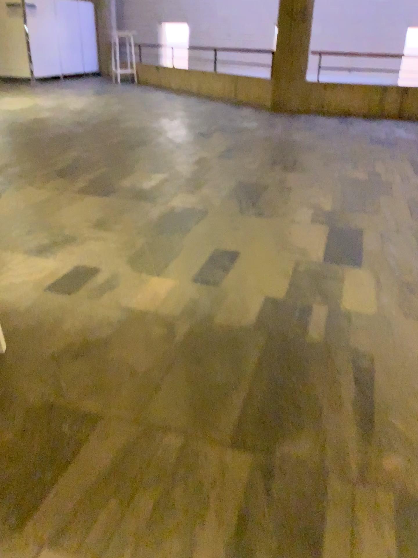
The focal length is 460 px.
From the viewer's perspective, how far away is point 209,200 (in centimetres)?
331

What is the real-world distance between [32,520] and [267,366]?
88cm

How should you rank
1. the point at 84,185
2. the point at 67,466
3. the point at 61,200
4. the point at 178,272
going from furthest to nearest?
1. the point at 84,185
2. the point at 61,200
3. the point at 178,272
4. the point at 67,466

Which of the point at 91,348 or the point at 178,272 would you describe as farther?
the point at 178,272

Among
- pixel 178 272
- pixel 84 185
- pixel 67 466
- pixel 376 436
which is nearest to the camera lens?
pixel 67 466

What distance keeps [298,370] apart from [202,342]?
374 millimetres

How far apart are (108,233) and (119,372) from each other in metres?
1.31

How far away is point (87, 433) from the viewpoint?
1.35 meters

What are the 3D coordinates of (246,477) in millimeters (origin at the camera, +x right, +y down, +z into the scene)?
(101, 544, 1229)

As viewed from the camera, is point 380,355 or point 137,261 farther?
point 137,261

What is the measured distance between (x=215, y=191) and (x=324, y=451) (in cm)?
247

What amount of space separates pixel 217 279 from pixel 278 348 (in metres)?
0.59

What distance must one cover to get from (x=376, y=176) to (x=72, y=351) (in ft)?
10.7

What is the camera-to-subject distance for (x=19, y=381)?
154 cm

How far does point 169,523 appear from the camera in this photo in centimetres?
110

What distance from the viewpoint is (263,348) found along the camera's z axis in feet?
5.75

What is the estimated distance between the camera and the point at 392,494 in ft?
3.91

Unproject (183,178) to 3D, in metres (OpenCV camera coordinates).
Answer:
(-0.21, -0.78, 3.81)

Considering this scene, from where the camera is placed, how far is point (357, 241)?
2.74 meters

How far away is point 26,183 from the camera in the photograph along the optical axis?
142 inches

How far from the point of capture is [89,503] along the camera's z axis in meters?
1.14

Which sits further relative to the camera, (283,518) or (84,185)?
(84,185)

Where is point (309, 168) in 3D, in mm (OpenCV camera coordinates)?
(916, -952, 4188)
